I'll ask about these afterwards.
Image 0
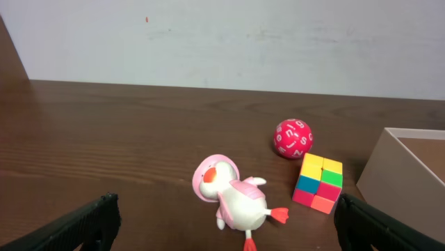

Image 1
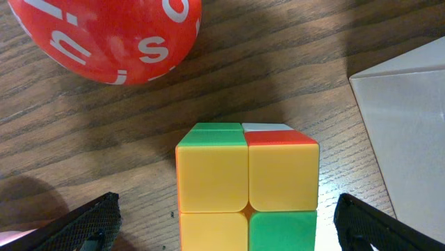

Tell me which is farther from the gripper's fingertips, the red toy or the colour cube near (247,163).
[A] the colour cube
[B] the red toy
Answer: B
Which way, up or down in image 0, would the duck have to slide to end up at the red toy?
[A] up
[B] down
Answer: A
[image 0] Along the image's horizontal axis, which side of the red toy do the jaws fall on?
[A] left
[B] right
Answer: A
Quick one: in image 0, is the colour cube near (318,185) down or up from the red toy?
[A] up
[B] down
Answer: B
